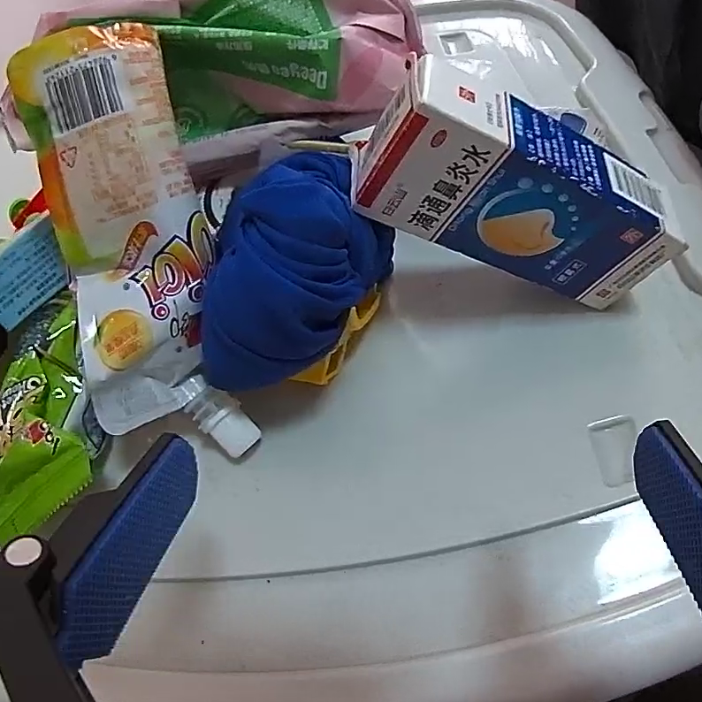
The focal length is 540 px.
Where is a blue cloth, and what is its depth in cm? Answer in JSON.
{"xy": [294, 255], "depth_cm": 15.4}
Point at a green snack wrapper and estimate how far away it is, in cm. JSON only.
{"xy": [34, 463], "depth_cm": 14.1}
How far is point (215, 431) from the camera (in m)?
0.185
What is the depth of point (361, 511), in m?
0.178
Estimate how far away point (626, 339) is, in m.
0.212
